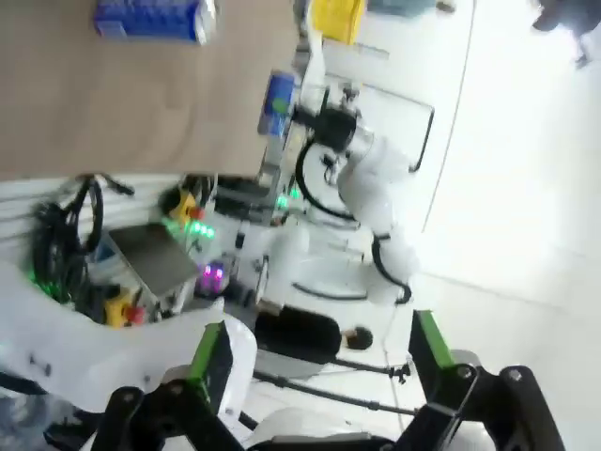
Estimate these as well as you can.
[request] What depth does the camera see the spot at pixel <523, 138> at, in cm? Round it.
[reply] roughly 430 cm
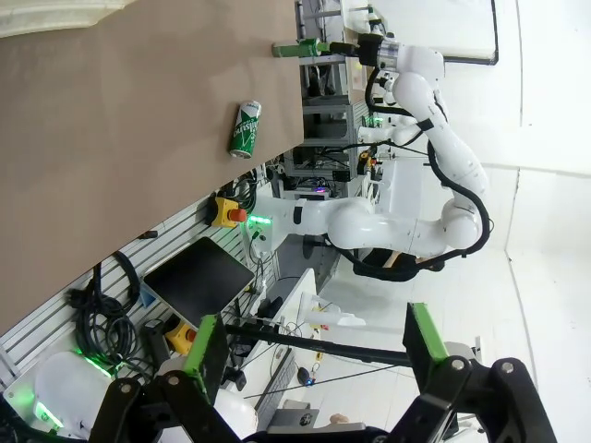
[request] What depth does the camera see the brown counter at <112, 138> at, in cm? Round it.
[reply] roughly 44 cm
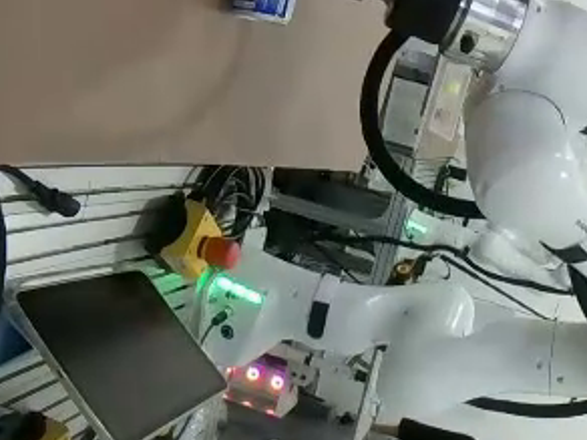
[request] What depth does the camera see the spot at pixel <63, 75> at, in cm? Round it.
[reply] roughly 44 cm
